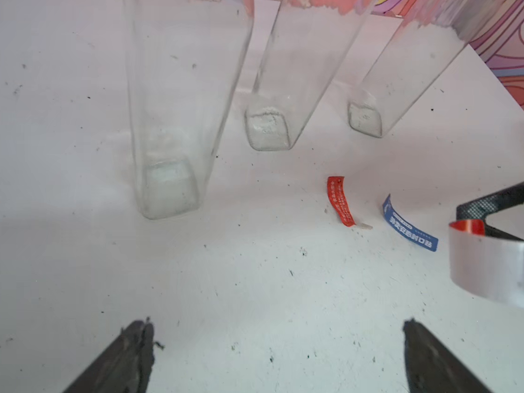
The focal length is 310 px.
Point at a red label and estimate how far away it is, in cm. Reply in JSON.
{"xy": [337, 180], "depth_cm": 35.1}
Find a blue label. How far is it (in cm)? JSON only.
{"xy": [411, 233], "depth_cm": 34.9}
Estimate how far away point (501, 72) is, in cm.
70.4
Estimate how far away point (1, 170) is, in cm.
25.5
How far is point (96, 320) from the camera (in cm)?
22.2
